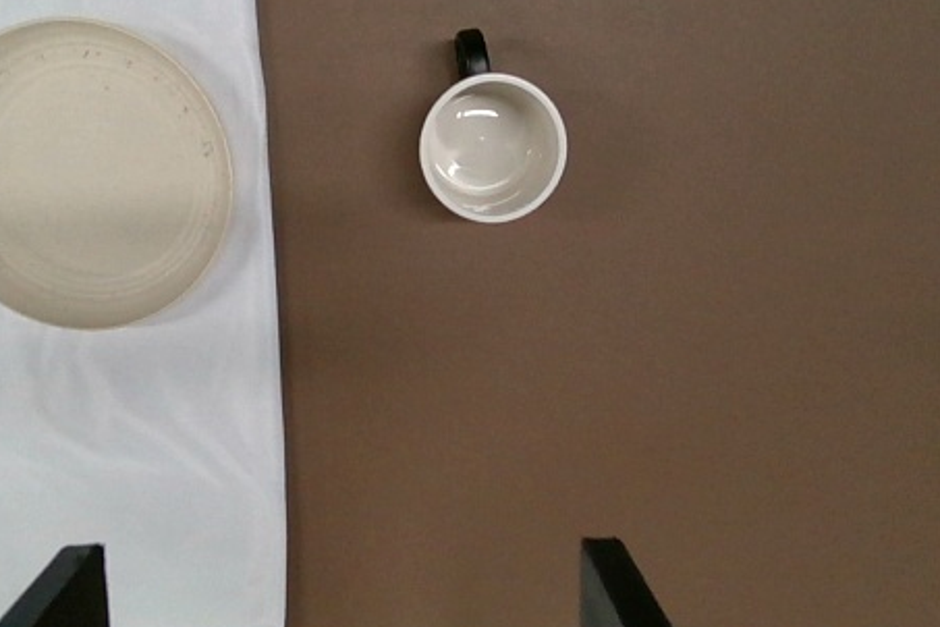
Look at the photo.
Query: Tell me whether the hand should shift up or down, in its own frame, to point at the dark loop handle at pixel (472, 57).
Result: up
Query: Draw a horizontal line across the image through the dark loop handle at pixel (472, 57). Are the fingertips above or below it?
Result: below
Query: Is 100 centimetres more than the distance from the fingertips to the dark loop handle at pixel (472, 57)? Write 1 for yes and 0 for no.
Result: 1
